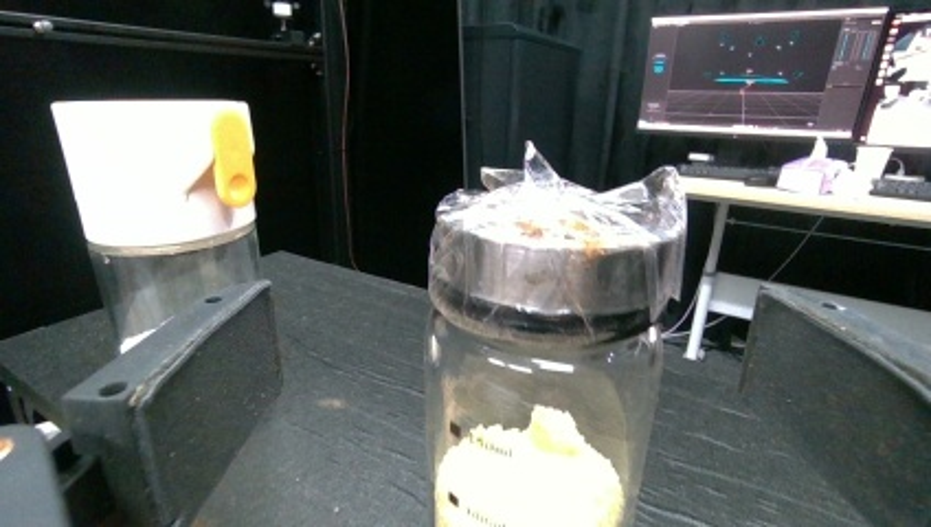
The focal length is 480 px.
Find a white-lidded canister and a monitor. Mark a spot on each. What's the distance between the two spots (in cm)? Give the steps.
White-lidded canister: pixel (156, 152), depth ≈ 15.7 cm
Monitor: pixel (754, 73), depth ≈ 143.0 cm
Gap in the image plane ≈ 111.4 cm
Depth gap = 143.0 - 15.7 = 127.3 cm
Straight-line distance = √(gap in the image plane² + depth gap²) = √(111.4² + 127.3²) = 169.2 cm
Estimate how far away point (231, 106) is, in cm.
16.5
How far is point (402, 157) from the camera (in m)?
1.468
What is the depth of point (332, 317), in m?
0.299
